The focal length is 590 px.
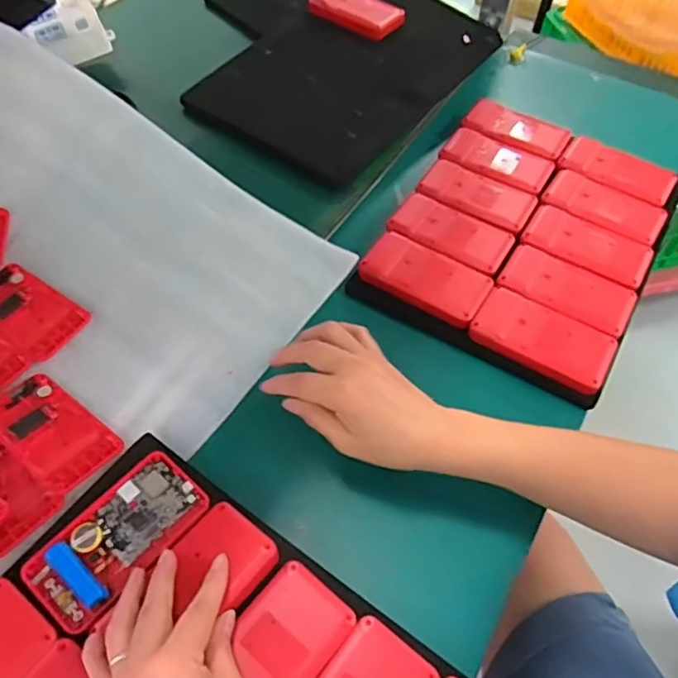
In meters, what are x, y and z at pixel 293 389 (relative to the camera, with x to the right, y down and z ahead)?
(-0.034, 0.039, 0.450)

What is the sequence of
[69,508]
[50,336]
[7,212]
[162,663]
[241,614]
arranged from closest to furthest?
[162,663], [241,614], [69,508], [50,336], [7,212]

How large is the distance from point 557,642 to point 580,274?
0.356 m

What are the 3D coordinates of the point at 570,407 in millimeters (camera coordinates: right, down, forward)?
(203, 60, 518)

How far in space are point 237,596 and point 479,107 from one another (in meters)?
0.611

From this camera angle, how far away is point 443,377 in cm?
55.6

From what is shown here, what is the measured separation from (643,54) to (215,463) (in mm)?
1201

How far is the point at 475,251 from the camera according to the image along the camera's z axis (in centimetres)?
58.5

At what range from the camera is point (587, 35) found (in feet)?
4.207

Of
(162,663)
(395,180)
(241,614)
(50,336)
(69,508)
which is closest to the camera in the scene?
(162,663)

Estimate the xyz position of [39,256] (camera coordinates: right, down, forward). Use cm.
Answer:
(-29.2, -8.0, 57.4)

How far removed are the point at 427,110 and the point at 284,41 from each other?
0.681ft

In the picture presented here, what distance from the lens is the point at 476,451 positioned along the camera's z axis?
430 millimetres

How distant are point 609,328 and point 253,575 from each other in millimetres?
374

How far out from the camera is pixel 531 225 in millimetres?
598

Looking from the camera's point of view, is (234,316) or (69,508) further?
(234,316)

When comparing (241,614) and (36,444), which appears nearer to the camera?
(241,614)

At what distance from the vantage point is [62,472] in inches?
17.51

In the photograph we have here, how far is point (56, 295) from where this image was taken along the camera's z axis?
0.557 m

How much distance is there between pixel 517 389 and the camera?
1.753 feet

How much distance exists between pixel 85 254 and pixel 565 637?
23.34 inches

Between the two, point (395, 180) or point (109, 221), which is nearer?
point (109, 221)

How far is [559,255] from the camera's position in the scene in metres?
0.582
